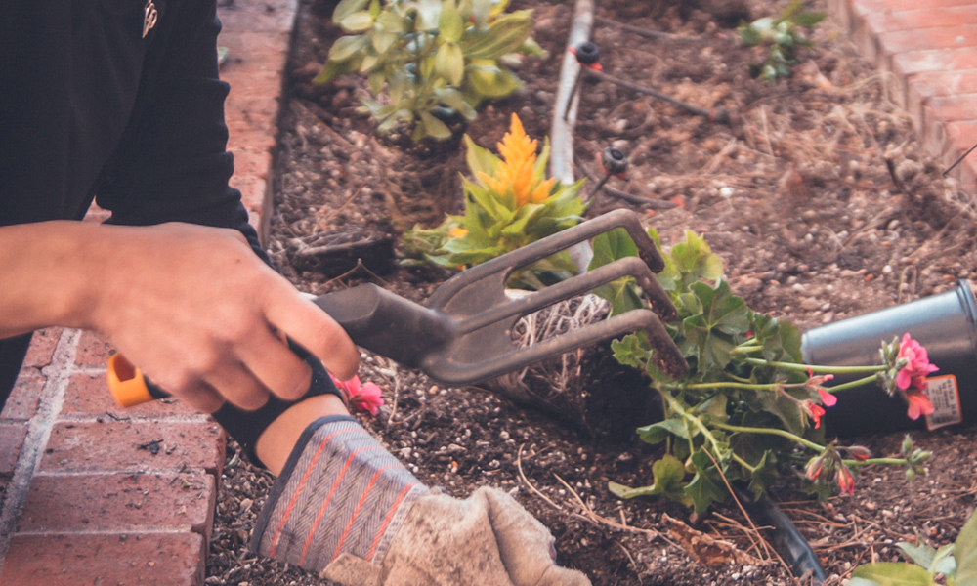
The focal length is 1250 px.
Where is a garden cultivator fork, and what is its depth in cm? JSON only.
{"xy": [484, 315], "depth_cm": 59.1}
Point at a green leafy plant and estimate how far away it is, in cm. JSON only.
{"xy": [745, 389], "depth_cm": 70.4}
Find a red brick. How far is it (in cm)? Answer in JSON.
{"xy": [120, 503], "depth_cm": 68.6}
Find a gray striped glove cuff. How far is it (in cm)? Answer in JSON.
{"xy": [334, 498], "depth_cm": 61.7}
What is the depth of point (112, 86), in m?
0.614
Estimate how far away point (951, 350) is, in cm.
75.3
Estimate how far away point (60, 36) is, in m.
0.562
